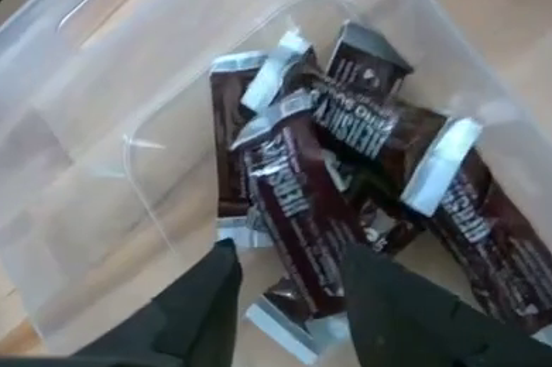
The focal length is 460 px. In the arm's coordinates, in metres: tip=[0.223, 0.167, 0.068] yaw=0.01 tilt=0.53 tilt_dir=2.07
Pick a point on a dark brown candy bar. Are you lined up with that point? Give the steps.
Dark brown candy bar: at (307, 213)
Where the gripper would land: (316, 253)
Error right in the picture ≈ -0.004 m
Error up in the picture ≈ 0.013 m
Picture right, in the arm's axes = (cos(yaw), sin(yaw)) = (cos(0.01), sin(0.01)) = (1.000, 0.010)
Picture up, in the arm's axes = (-sin(yaw), cos(yaw)) = (-0.010, 1.000)
Move = error right × picture right + error up × picture up = -0.004 × (1.000, 0.010) + 0.013 × (-0.010, 1.000) = (-0.004, 0.013) m
New position = tip + move = (0.223, 0.167) + (-0.004, 0.013) = (0.219, 0.180) m
Distance to move = √((-0.004)² + 0.013²) = 0.014 m
Lined up (within 0.02 m)? 0.014 < 0.02, so yes
